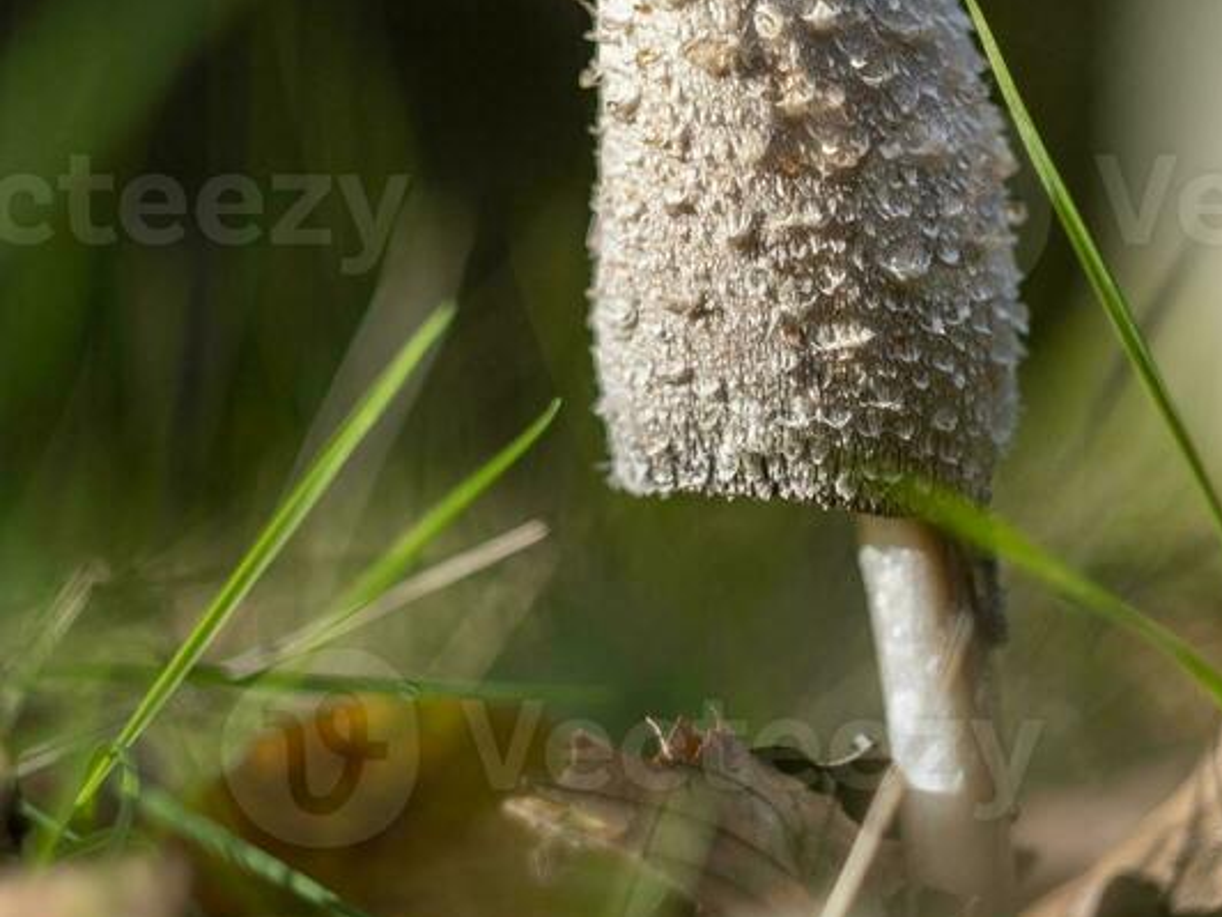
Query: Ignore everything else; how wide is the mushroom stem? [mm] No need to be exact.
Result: 11
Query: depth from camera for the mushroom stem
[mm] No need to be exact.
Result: 286
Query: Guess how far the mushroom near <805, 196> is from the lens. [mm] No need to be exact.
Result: 260
